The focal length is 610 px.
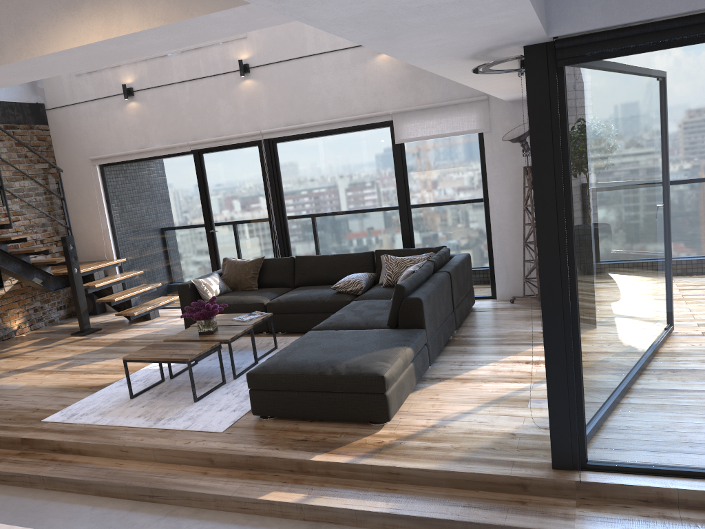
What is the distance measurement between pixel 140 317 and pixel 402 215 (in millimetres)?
3684

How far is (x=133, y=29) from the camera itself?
2341 millimetres

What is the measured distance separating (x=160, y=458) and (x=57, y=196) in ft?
15.1

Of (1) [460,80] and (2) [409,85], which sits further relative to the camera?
(2) [409,85]

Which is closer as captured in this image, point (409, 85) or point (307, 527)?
point (307, 527)

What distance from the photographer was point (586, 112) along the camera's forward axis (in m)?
2.73

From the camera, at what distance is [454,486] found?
320 centimetres

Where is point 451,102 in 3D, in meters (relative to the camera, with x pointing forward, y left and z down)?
(6.33, -1.02, -1.77)

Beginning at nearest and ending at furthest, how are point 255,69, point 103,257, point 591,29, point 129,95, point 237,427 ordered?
point 591,29, point 237,427, point 255,69, point 129,95, point 103,257

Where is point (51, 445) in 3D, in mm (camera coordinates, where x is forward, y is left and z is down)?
(4274, 2109, 1199)

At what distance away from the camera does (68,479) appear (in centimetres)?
387

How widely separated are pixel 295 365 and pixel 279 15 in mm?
2340

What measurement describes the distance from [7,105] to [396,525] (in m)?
7.47

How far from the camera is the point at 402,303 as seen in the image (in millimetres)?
4682

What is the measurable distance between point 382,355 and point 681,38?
2.44 meters

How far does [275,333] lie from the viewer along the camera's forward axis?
250 inches

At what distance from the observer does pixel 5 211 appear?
7.72 meters

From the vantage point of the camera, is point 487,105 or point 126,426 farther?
point 487,105

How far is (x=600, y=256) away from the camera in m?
2.83

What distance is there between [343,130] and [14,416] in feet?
14.1

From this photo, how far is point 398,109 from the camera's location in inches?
258

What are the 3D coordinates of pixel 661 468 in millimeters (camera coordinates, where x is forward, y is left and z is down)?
(2917, -1475, 927)

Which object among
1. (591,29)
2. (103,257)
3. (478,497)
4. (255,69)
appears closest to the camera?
(591,29)
